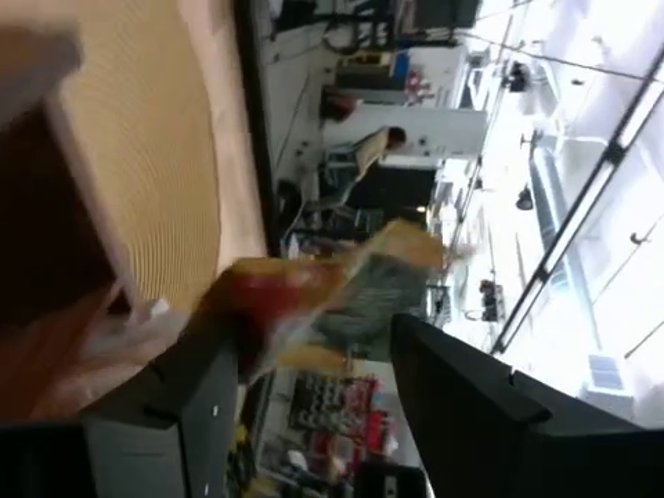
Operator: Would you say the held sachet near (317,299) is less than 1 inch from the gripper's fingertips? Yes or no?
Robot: Yes.
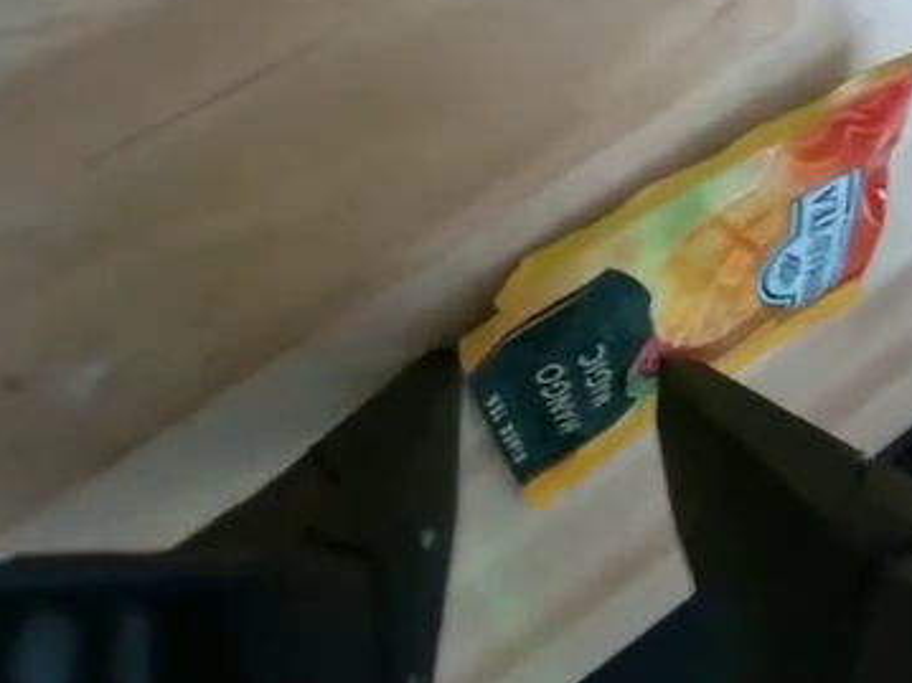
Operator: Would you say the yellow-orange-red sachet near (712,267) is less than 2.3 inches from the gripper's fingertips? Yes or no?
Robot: Yes.
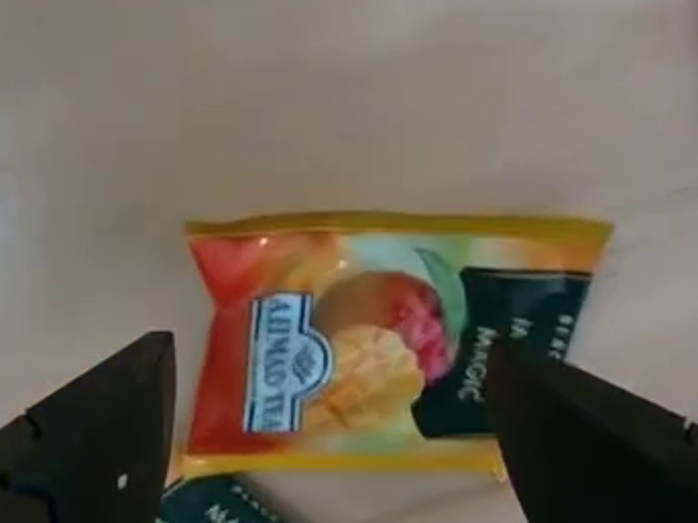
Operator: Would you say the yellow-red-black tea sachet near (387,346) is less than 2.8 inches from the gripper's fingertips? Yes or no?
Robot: Yes.
